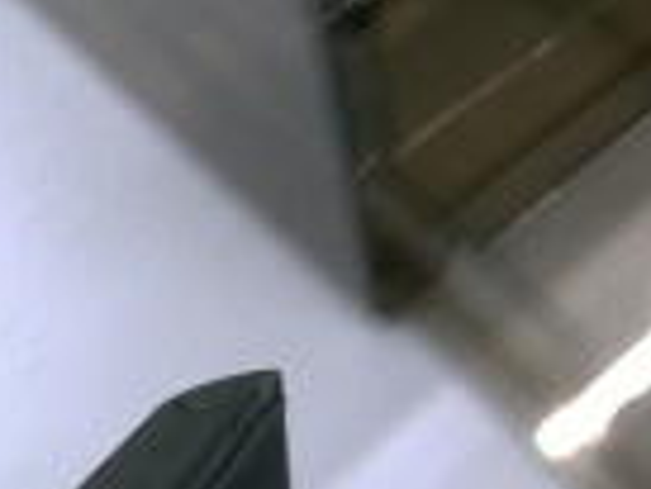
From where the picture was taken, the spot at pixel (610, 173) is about 20.1cm away.
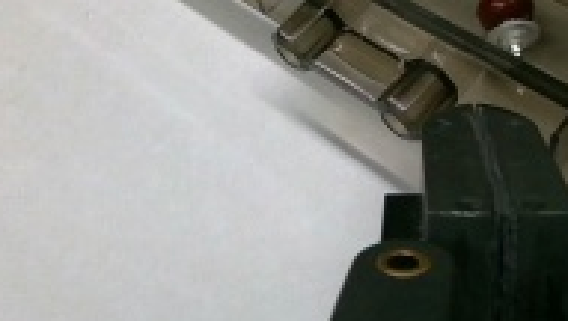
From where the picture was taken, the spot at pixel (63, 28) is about 16.1cm away.
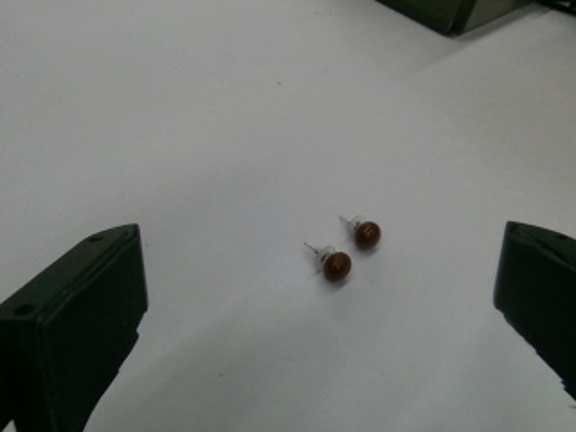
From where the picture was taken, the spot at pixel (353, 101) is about 22.0cm away.
